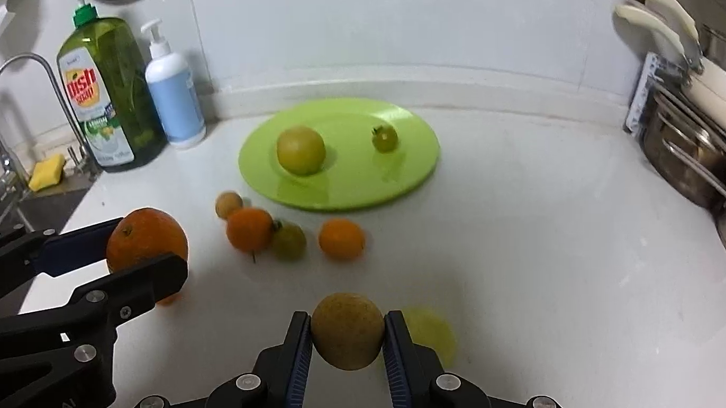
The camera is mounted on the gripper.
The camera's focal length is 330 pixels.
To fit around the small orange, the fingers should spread 3.8 cm.
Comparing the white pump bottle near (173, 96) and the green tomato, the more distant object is the white pump bottle.
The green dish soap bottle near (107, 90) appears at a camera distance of 30.2 cm.
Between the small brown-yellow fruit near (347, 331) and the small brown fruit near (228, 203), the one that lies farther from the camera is the small brown fruit.
